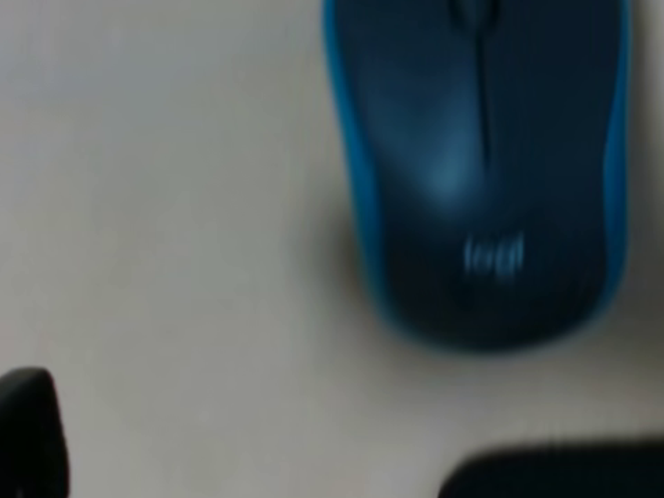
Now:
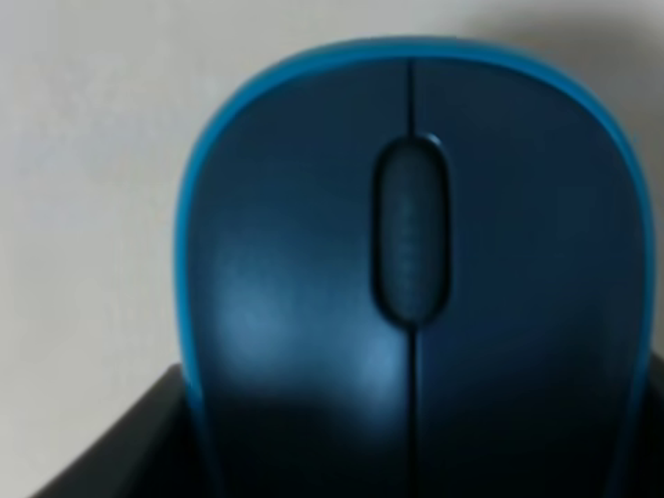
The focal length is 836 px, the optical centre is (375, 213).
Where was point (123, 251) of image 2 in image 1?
[223, 163]
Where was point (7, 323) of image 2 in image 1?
[116, 238]
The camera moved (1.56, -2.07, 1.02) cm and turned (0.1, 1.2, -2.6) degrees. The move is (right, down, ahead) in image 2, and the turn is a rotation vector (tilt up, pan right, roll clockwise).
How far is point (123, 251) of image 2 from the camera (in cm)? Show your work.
In image 1: (223, 163)
Lens distortion: small
Without the rotation = (223, 163) rotated by (-0.1, -1.2, 2.6) degrees = (207, 157)
Parallax in y = 157 - 251 = -94 px
Pixels from centre = 157 - 213 = -56 px
Depth = (focal length × move down - pixels from centre × move ahead) / parallax = (836 × (-2.07) - (-56) × 1.02) / (-94) = (-1730.52 - (-57.12)) / (-94) = -1673.4 / (-94) = 17.8 cm
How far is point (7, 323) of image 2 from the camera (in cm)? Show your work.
In image 1: (116, 238)
Lens distortion: small
Without the rotation = (116, 238) rotated by (-0.1, -1.2, 2.6) degrees = (96, 227)
Parallax in y = 227 - 323 = -96 px
Pixels from centre = 227 - 213 = 14 px
Depth = (focal length × move down - pixels from centre × move ahead) / parallax = (836 × (-2.07) - 14 × 1.02) / (-96) = (-1730.52 - 14.28) / (-96) = -1744.8 / (-96) = 18.2 cm
